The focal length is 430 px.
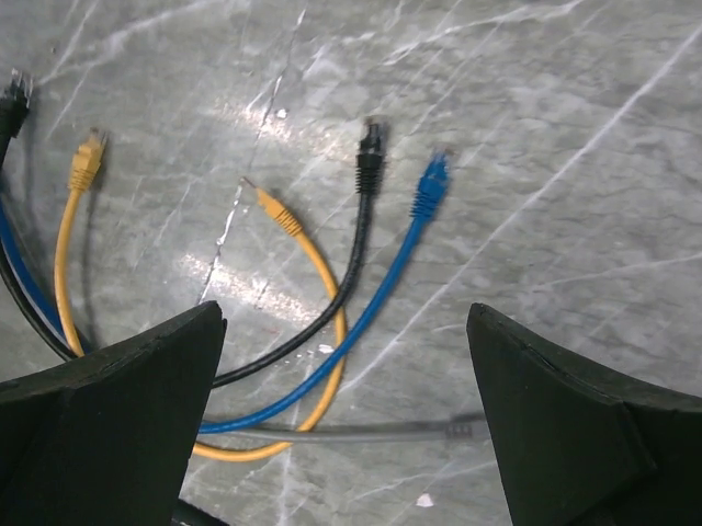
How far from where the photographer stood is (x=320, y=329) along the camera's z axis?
0.849 feet

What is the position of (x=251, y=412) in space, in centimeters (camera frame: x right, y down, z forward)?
(-6.7, 9.5, 26.9)

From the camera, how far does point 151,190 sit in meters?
0.273

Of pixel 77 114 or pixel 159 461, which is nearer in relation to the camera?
pixel 159 461

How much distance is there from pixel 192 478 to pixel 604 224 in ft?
0.962

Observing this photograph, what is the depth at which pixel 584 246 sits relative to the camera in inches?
9.10

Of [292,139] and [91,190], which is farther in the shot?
[91,190]

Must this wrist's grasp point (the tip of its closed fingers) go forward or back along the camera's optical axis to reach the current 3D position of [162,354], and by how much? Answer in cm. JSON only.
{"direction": "back", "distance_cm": 4.5}

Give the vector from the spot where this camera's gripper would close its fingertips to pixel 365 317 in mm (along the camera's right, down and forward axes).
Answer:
(9, 14, 96)

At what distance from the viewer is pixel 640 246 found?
0.743 ft

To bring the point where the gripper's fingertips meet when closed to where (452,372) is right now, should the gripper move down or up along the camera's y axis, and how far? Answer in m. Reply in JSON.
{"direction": "down", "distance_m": 0.045}

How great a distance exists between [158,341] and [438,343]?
6.79 inches

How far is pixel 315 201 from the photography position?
0.836ft

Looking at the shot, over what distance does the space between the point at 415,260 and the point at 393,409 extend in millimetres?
89

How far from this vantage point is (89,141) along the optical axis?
271 mm

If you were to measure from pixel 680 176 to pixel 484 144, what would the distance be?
10.1 centimetres

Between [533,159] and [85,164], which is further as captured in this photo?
[85,164]

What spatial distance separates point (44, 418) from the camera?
67 mm

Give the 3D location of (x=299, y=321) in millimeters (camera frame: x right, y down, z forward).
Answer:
(-36, 37, 260)

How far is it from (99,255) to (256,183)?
0.119m

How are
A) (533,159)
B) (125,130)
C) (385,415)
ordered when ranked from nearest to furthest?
(533,159)
(385,415)
(125,130)

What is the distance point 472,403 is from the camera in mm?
245

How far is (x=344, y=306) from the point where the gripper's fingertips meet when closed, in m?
0.106

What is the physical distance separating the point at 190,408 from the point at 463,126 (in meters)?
0.196

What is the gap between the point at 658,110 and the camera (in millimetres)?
222

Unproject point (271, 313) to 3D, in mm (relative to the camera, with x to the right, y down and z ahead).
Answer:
(-54, 32, 263)

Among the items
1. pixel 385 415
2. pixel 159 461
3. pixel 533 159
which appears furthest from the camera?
pixel 385 415
